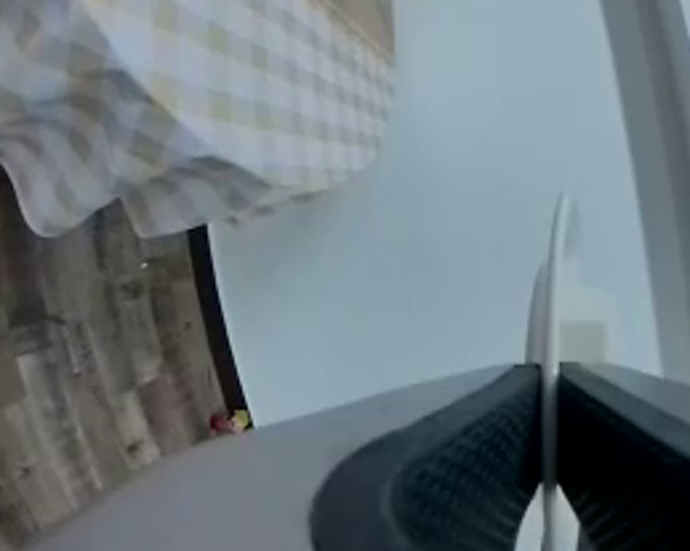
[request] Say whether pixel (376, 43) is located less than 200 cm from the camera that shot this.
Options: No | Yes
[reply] Yes
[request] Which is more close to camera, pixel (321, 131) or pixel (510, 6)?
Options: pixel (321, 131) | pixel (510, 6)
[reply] pixel (321, 131)
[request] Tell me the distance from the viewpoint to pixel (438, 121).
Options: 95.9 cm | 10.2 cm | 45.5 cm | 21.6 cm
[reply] 95.9 cm
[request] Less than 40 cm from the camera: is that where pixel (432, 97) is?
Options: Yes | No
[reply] No
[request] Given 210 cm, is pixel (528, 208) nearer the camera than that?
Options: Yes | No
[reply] Yes
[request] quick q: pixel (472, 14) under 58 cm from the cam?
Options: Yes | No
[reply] No
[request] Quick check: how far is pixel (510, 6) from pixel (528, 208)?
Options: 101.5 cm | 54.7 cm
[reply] 54.7 cm
